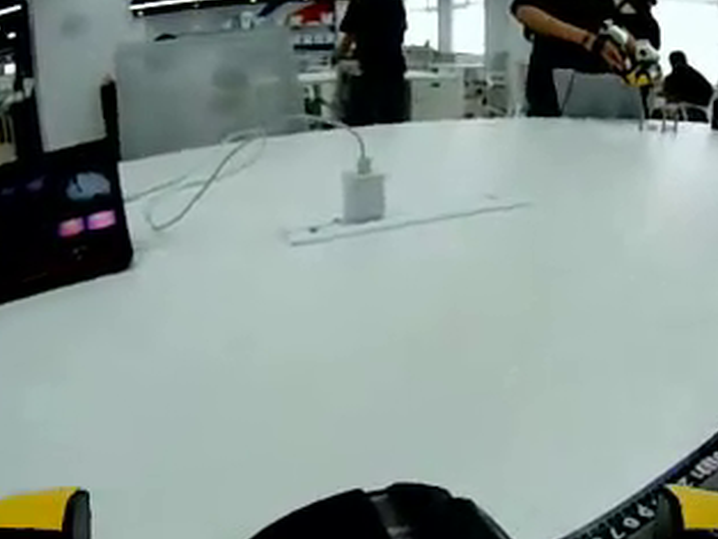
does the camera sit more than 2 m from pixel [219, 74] Nope.
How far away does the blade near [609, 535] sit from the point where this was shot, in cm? About 16.2 cm.
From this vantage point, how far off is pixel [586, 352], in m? About 0.303 m.
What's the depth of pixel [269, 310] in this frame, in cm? About 37.2 cm.
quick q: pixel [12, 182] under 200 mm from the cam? Nope.
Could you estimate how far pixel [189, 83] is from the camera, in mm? About 1029 mm.
